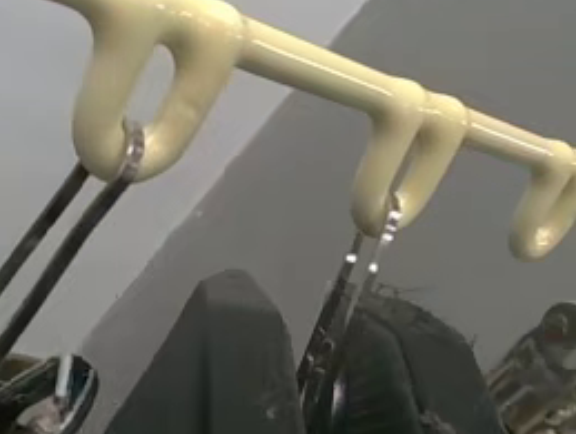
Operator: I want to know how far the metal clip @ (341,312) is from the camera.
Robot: It's 0.093m away.
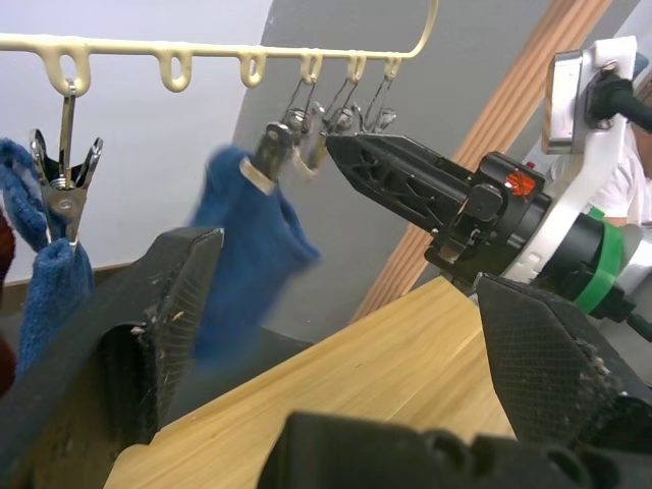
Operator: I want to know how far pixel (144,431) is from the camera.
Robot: It's 0.071m away.
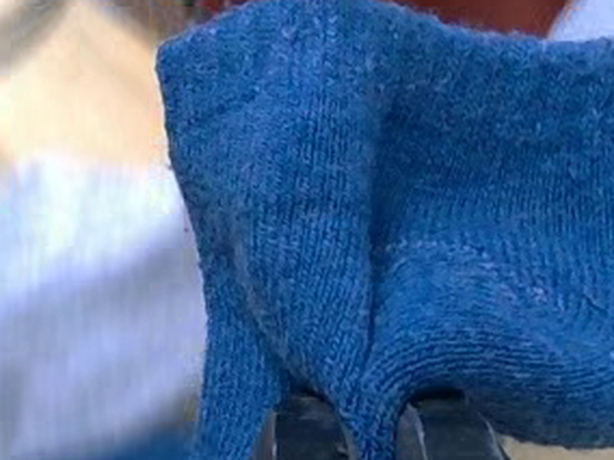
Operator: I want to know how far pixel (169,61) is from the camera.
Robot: It's 0.122m away.
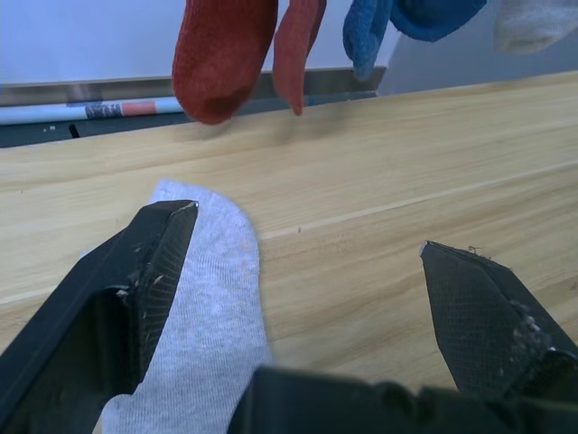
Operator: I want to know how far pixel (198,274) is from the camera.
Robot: It's 0.203m away.
